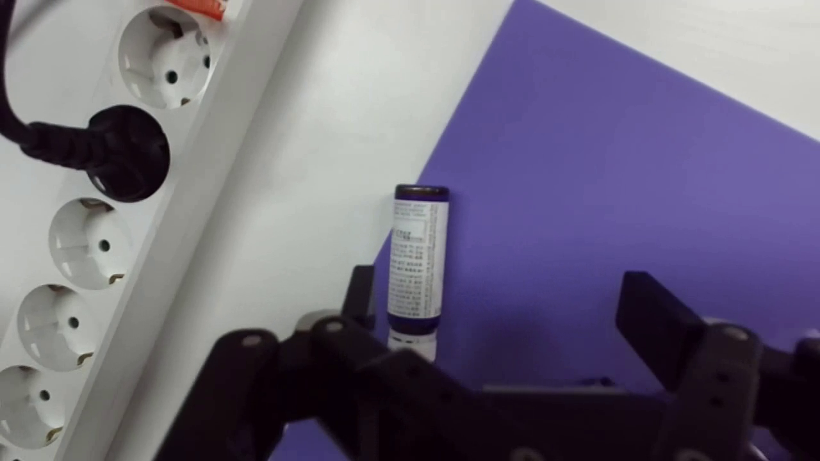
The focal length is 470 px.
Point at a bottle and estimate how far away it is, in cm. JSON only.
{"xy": [418, 257], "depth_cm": 20.1}
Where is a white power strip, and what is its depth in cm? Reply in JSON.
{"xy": [211, 148], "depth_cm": 20.6}
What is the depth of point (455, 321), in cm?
22.2
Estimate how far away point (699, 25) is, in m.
0.198
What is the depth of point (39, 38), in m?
0.236
